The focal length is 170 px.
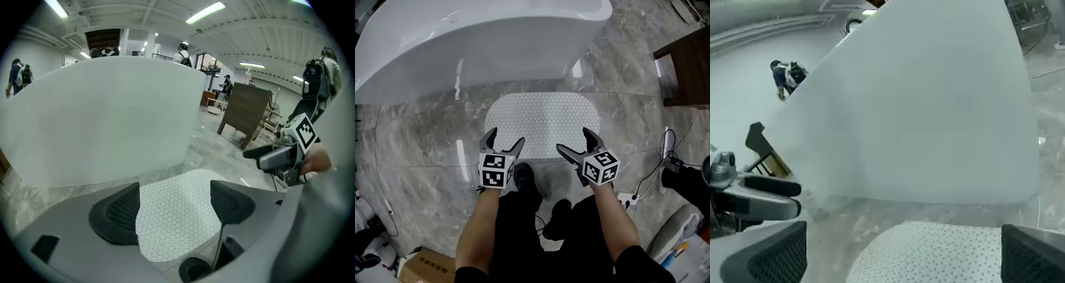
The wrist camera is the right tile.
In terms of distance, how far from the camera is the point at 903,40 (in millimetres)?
310

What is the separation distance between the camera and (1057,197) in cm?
31.7

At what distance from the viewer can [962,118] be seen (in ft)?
1.15

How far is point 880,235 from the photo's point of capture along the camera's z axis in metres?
0.55

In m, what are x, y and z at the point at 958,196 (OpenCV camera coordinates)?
(0.218, 0.169, 0.485)

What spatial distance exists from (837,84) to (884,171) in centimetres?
31.9

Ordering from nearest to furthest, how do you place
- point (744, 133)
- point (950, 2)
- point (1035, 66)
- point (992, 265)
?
point (950, 2)
point (992, 265)
point (1035, 66)
point (744, 133)

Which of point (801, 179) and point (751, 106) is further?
point (751, 106)

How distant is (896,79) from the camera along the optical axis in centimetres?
36.9

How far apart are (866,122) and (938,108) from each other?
21.7cm

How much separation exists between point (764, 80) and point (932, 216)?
3.74 meters

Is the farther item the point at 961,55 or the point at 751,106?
the point at 751,106

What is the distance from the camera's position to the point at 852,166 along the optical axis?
67.3 centimetres

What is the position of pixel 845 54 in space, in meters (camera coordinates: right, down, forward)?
(-0.103, -0.210, 0.391)

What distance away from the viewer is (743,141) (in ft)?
8.24

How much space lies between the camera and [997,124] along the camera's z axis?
321mm

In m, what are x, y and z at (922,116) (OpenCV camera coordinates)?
(0.082, -0.060, 0.393)

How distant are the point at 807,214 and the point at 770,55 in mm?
3552

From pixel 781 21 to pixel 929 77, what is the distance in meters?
3.97

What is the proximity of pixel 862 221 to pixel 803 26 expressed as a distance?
15.060 ft

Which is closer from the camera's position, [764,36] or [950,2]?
[950,2]

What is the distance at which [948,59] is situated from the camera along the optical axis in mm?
294

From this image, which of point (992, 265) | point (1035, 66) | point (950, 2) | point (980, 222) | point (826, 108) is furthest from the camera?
point (1035, 66)
